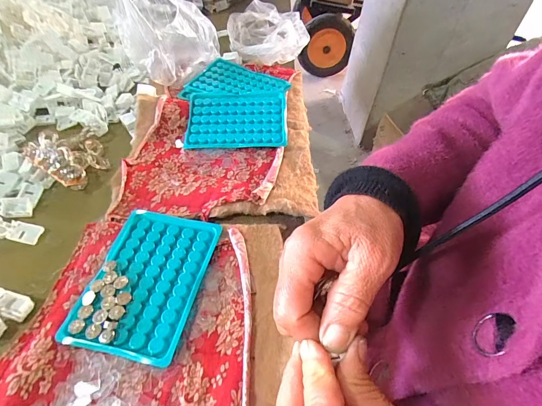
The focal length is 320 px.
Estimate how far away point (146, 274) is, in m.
0.28
